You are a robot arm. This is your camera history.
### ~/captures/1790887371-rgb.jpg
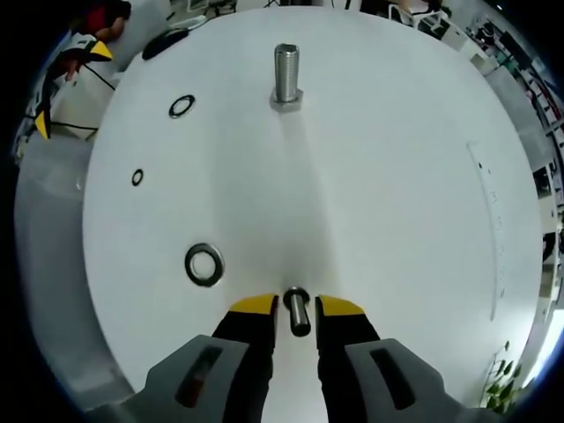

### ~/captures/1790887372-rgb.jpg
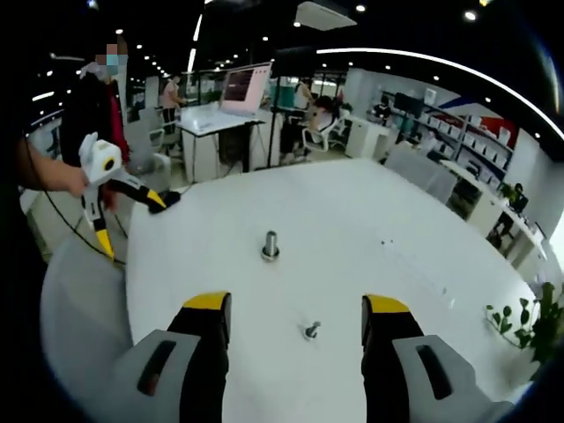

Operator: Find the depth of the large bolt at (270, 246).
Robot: 341 mm
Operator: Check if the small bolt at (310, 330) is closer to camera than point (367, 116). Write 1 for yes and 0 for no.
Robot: 1
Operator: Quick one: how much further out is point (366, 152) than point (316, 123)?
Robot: 1063 mm
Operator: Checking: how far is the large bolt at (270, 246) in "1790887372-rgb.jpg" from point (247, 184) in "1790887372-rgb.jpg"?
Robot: 314 mm
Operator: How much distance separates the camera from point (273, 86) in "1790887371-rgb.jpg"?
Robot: 166 mm
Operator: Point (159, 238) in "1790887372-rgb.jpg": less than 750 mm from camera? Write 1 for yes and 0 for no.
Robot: 1
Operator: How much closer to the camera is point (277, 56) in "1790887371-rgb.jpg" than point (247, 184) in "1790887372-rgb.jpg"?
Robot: 492 mm
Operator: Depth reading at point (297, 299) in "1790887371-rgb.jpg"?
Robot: 128 mm
